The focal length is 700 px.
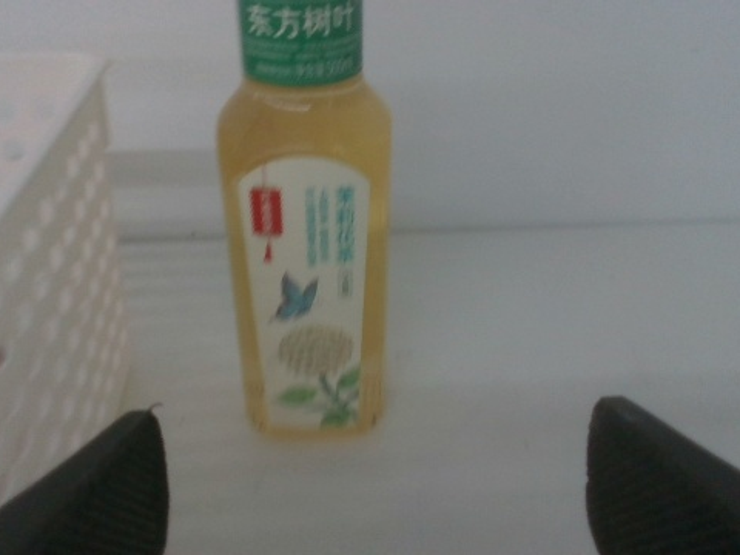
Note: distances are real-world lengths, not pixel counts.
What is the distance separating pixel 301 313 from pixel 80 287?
3.02 inches

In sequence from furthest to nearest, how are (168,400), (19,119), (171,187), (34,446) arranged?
(171,187), (168,400), (19,119), (34,446)

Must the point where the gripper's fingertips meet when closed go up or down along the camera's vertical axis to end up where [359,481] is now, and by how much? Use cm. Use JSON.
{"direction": "down", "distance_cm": 5.3}

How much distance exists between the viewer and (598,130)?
414mm

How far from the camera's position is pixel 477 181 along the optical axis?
43.0cm

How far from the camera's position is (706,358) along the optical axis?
34.0 centimetres

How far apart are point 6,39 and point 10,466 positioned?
0.266 meters

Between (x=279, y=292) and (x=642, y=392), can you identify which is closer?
(x=279, y=292)

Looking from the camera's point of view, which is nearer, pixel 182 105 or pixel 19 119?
pixel 19 119

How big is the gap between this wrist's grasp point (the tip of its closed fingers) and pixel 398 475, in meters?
0.171

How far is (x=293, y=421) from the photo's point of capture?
0.923 ft

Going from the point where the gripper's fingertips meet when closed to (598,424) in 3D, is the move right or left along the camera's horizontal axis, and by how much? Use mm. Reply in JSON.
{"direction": "right", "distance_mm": 35}

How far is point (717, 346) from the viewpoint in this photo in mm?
347

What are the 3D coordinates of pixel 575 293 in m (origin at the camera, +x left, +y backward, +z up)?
(-0.112, -0.383, -0.009)

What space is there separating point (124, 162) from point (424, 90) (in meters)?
0.181

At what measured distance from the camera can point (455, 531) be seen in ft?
0.854

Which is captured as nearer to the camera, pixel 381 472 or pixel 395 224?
pixel 381 472

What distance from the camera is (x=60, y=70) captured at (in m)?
0.259

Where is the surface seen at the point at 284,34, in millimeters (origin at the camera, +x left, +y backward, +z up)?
(25, -203, 70)

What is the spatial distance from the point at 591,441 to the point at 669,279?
30.7 centimetres

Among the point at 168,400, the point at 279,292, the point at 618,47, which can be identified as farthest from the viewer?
the point at 618,47

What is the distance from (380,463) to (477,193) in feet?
0.677

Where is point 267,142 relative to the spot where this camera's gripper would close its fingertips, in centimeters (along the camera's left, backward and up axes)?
(3.3, -9.5, 7.1)

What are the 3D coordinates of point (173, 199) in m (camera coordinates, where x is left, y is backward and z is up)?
(0.121, -0.429, 0.048)

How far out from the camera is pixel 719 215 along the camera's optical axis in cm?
45.3

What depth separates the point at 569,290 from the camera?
0.385m

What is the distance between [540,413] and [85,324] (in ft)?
0.630
